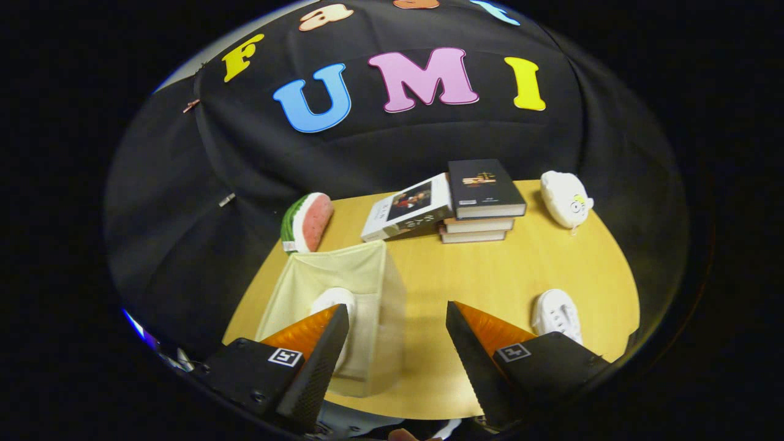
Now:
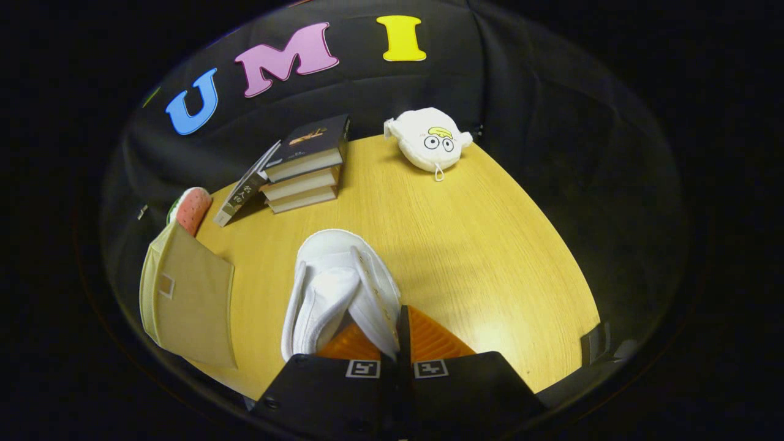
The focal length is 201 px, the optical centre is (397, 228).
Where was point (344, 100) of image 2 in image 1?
[483, 141]
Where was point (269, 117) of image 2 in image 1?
[410, 142]
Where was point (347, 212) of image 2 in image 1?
[517, 254]
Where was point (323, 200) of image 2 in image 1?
[492, 240]
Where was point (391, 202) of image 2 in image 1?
[546, 249]
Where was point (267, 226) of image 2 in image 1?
[439, 255]
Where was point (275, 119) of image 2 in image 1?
[417, 145]
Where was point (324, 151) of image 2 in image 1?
[515, 204]
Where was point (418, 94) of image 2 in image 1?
[537, 144]
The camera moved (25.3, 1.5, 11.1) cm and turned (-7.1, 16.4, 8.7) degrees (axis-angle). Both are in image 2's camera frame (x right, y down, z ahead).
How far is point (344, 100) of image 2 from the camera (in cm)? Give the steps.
Same point in image 1: (483, 141)
Lens distortion: too large to triangulate
Estimated depth: about 53.9 cm
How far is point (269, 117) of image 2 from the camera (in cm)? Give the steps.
Same point in image 1: (410, 142)
Lens distortion: too large to triangulate
Estimated depth: about 49.2 cm
